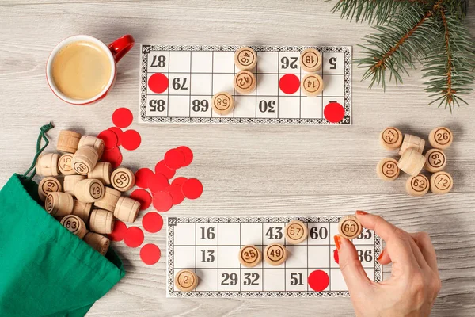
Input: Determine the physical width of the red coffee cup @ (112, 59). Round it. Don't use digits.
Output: Six centimetres
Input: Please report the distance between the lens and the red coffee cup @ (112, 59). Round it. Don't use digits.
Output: Sixty-one centimetres
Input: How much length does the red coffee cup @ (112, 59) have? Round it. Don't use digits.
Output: Nine centimetres
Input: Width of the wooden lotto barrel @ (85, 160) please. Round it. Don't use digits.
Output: Two centimetres
